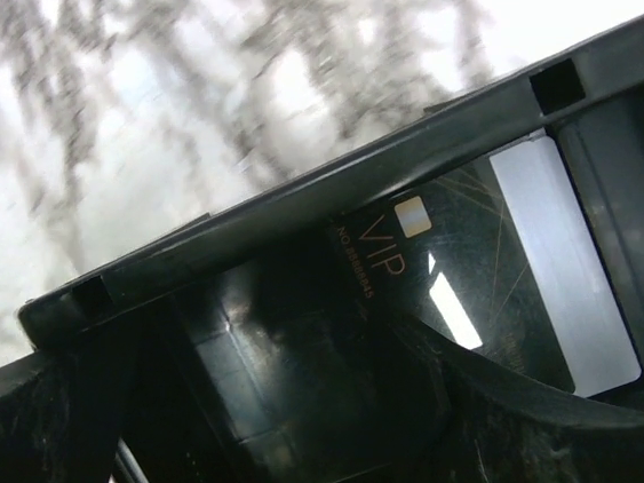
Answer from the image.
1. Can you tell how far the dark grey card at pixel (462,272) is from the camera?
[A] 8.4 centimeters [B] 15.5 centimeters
[B] 15.5 centimeters
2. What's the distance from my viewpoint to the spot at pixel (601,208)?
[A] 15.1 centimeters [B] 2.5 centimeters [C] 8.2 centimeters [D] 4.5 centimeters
[A] 15.1 centimeters
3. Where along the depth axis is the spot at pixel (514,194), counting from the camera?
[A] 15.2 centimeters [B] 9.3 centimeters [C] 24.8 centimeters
[A] 15.2 centimeters
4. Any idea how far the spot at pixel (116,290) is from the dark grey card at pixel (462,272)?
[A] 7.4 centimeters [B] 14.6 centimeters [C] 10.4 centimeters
[C] 10.4 centimeters
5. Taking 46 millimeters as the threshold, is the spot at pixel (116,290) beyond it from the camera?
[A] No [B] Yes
[B] Yes
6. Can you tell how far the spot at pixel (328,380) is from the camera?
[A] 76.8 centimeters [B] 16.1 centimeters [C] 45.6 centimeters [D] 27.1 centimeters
[B] 16.1 centimeters
